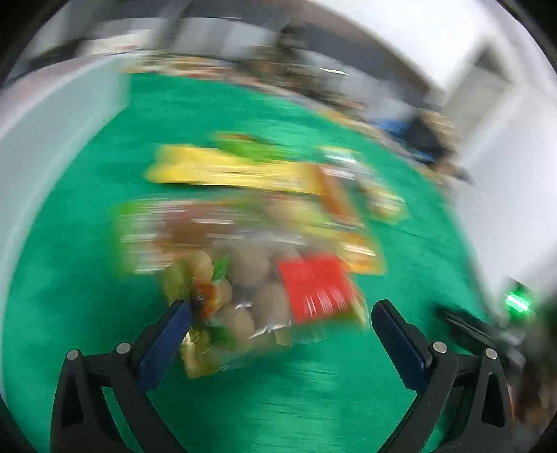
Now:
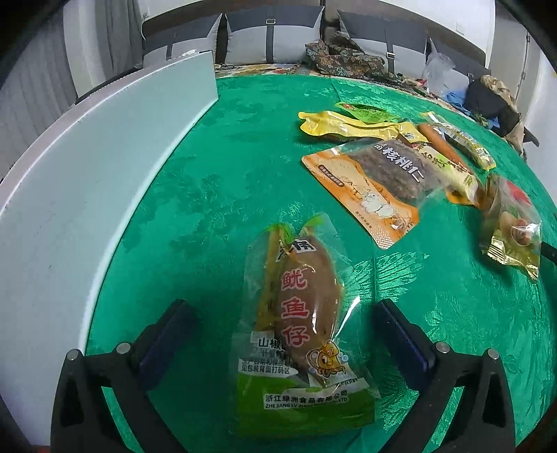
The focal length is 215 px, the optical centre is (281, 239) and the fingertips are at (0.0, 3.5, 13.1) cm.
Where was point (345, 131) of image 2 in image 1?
[204, 178]
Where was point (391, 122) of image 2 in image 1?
[278, 166]
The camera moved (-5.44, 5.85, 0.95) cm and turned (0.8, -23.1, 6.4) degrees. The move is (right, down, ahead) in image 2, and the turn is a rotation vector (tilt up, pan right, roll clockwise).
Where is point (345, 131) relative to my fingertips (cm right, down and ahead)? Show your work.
Match in image 1: (204, 178)
Lens distortion: too large to triangulate
Depth by eye ≈ 20.0 cm
Right of the camera ≈ 6.7 cm
Down from the camera ≈ -11.5 cm
Offset = (right, down, depth) - fingertips = (6.7, -11.5, 20.0) - (0.0, 3.5, 13.1) = (6.7, -15.0, 6.9) cm
Would the fingertips close on that exact spot? no
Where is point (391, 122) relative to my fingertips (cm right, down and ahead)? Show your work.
Match in image 1: (278, 166)
Lens distortion: too large to triangulate
Depth by eye ≈ 21.1 cm
Right of the camera ≈ 13.6 cm
Down from the camera ≈ -14.4 cm
Offset = (right, down, depth) - fingertips = (13.6, -14.4, 21.1) - (0.0, 3.5, 13.1) = (13.6, -17.9, 8.0) cm
Would the fingertips close on that exact spot? no
